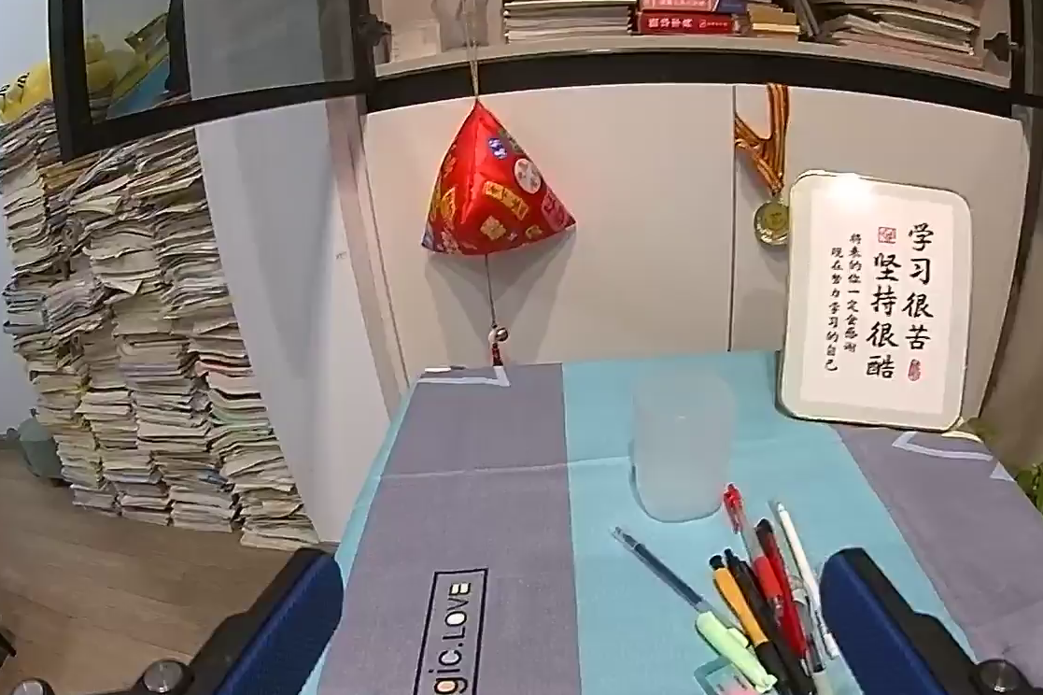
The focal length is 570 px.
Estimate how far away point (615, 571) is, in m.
0.387
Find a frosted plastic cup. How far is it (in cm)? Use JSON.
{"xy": [681, 409], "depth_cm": 38.4}
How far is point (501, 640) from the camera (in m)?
0.337
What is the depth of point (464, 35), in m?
0.675
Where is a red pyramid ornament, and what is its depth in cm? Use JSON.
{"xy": [494, 203], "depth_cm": 63.0}
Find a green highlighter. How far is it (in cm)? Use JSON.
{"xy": [727, 642], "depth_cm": 31.4}
